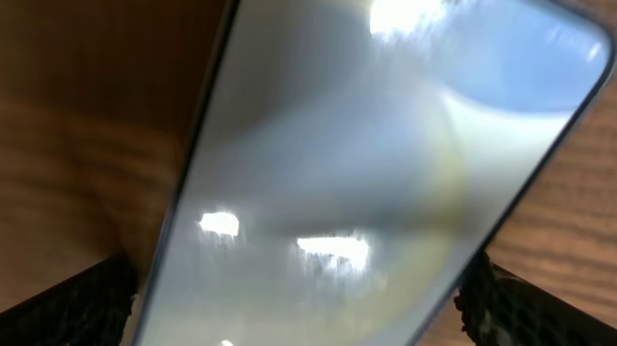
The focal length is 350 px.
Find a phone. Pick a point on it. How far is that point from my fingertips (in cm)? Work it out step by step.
Where the fingertips would meet: at (299, 276), depth ≈ 9.5 cm
Phone: at (411, 74), depth ≈ 7.6 cm
Ahead = object depth − fingertip depth = 7.6 − 9.5 = -1.9 cm
Right of the fingertips ≈ 2.4 cm
Down from the fingertips ≈ -5.1 cm
Straight-line distance = √(ahead² + right² + down²) = √((-1.9)² + 2.4² + (-5.1)²) = 5.9 cm
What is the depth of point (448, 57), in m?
0.075
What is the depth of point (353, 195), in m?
0.086
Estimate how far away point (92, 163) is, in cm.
8.4
